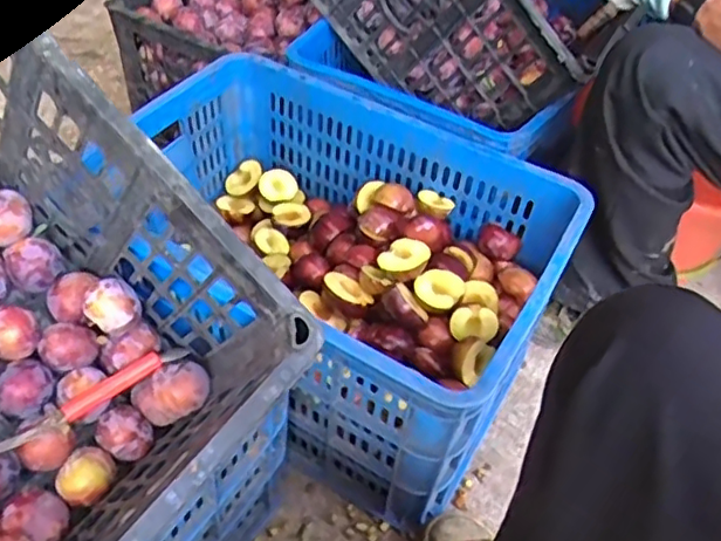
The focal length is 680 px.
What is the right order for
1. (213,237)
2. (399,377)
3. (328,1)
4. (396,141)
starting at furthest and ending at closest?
(328,1)
(396,141)
(399,377)
(213,237)

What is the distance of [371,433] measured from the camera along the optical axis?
2.385 feet

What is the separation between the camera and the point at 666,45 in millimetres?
699

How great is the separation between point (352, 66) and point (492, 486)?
2.068 feet

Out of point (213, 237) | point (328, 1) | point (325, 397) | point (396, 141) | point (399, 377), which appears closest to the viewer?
point (213, 237)

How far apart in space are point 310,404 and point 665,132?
0.469 m

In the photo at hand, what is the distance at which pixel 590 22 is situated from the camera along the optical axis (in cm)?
100.3

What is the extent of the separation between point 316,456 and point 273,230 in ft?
0.987

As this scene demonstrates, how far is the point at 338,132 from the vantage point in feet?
3.021

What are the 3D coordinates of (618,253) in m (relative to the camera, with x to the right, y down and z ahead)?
(0.331, -0.022, 0.877)

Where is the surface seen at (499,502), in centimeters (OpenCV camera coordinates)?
(17.4, 29.1, 85.9)

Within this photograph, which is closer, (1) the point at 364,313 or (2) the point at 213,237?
(2) the point at 213,237

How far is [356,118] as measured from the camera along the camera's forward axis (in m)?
0.886

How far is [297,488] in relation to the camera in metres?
0.856

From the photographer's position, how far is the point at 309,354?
0.509m

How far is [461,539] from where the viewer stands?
30.86 inches

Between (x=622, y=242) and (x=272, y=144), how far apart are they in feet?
1.642

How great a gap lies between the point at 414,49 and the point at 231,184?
332 millimetres

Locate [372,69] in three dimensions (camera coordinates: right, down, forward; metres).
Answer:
(0.018, -0.299, 1.015)

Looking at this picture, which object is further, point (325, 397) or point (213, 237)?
point (325, 397)

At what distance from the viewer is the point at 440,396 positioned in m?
0.600

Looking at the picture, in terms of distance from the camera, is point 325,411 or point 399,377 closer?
point 399,377

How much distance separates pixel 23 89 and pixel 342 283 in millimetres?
390
